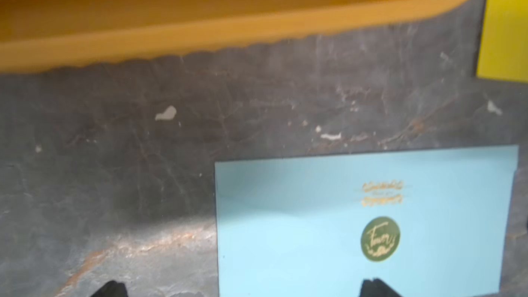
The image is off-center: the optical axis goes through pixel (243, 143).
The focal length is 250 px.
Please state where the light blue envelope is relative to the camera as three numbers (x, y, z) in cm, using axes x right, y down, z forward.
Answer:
[3.4, 3.5, 15.7]
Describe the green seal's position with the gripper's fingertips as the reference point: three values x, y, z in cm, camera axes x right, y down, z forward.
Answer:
[9.3, 1.0, 7.7]
